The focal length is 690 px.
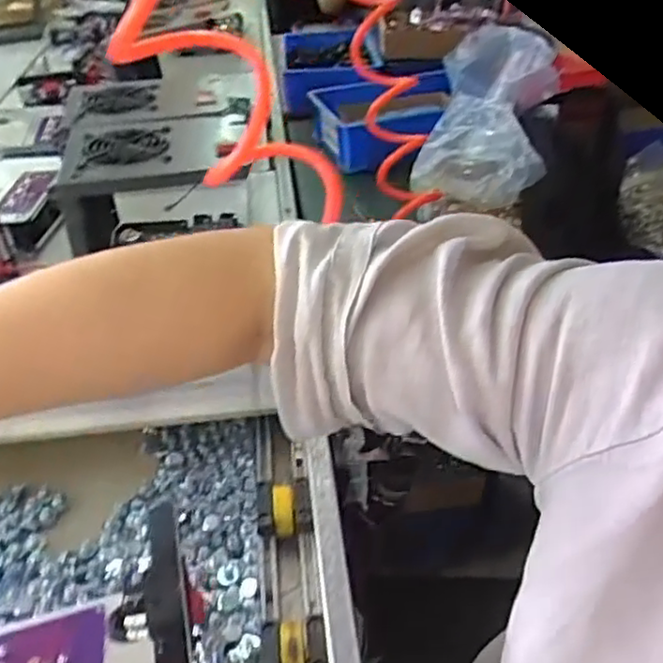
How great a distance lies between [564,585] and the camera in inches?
10.60

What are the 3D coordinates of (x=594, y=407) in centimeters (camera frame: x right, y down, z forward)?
(10.0, 2.9, 26.2)

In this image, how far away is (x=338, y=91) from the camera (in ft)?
4.001

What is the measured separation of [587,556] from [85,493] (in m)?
0.595

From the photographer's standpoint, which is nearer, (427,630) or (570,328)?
(570,328)

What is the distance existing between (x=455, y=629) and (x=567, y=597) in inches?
41.09

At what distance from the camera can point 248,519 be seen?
66.8cm

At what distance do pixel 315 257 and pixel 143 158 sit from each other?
0.411 metres

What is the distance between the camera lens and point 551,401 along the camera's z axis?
28.0cm

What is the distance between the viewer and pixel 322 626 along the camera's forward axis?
54.0 centimetres

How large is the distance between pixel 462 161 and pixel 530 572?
26.04 inches

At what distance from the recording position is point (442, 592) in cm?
126.1

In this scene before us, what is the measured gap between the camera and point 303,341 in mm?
306

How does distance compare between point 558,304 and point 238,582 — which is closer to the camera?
point 558,304

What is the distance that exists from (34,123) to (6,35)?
0.725 meters

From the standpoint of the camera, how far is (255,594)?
60.2 cm

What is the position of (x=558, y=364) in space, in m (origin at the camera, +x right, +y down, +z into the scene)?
(0.091, 0.013, 0.277)

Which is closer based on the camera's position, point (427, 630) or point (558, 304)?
point (558, 304)

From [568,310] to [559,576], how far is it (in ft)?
0.342

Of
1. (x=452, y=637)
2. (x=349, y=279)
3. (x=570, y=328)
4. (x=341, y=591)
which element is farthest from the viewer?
(x=452, y=637)

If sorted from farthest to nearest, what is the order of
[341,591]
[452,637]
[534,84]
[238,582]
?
[452,637] → [534,84] → [238,582] → [341,591]

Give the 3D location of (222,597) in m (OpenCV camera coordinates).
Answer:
(-0.094, 0.231, 0.599)

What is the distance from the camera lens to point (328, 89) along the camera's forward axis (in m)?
1.251
